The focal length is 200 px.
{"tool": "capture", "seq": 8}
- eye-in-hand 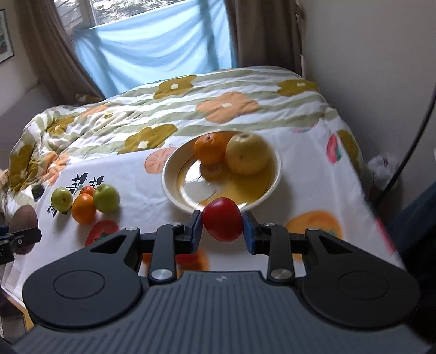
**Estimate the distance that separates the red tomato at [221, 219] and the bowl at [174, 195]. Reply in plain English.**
200 mm

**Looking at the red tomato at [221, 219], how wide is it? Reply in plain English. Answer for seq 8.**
That'd be about 25 mm.

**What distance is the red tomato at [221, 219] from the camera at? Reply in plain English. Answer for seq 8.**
129 mm, roughly.

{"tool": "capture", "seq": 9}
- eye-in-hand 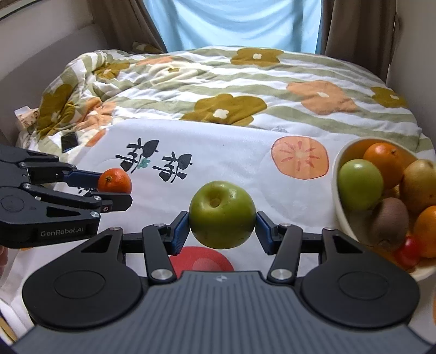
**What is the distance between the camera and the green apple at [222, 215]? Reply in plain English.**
Approximately 116 mm.

